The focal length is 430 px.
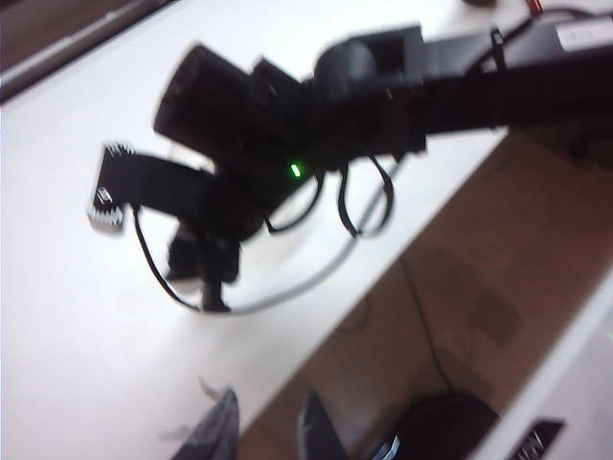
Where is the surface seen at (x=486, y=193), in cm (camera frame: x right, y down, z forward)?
(58.1, -12.9, 148.0)

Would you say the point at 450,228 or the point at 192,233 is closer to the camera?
the point at 192,233

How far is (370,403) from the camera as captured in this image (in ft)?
3.759

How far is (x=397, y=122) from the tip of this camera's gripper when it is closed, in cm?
19.3

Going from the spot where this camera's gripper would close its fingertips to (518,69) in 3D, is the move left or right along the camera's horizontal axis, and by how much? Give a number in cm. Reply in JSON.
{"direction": "right", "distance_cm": 11.8}

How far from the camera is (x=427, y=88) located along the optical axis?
0.778ft

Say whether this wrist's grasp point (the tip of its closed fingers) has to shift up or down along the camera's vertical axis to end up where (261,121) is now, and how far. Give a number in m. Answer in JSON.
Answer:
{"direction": "up", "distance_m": 0.104}

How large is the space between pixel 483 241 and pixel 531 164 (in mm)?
381

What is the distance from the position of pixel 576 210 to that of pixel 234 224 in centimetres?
146.5

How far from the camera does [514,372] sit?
1.208m

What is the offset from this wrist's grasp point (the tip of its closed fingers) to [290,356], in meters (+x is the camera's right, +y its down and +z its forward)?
(-0.017, 0.102, 0.388)

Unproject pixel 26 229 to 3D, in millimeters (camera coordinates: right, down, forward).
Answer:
(-353, -2, 535)

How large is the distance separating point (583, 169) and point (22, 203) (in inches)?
65.55

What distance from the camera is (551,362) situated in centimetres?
51.1

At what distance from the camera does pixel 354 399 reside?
114.9 cm

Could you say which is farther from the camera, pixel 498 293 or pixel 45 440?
pixel 498 293

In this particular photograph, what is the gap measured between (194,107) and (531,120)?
0.191 meters

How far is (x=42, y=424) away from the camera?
43.9 centimetres

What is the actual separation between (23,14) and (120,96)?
0.654 ft

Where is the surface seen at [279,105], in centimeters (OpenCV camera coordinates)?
(-2.2, -7.6, 26.5)

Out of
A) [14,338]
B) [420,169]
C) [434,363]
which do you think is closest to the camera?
[14,338]

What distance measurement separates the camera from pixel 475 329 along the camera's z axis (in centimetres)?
125.9

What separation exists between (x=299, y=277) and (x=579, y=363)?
1.124ft

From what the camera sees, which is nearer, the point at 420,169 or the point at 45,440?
the point at 45,440

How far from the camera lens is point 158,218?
0.551m

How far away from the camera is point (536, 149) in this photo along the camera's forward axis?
5.180 feet

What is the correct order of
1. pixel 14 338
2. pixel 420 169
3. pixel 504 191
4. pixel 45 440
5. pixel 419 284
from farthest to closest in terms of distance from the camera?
pixel 504 191 → pixel 419 284 → pixel 420 169 → pixel 14 338 → pixel 45 440
